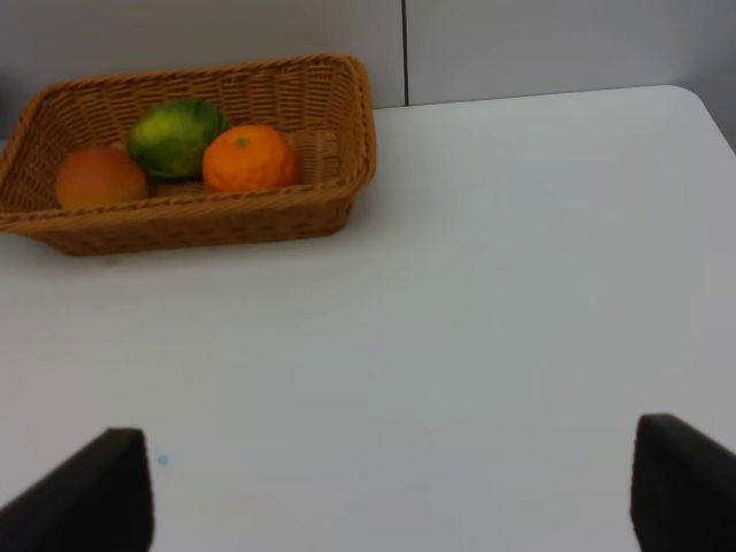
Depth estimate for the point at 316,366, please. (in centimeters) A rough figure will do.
around 47cm
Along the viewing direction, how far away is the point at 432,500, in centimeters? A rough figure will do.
around 40cm
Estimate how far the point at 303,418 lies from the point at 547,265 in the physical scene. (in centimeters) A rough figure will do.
around 21cm
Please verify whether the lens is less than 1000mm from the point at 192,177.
yep
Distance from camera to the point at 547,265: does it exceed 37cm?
yep
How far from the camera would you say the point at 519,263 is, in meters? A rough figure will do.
around 0.52m
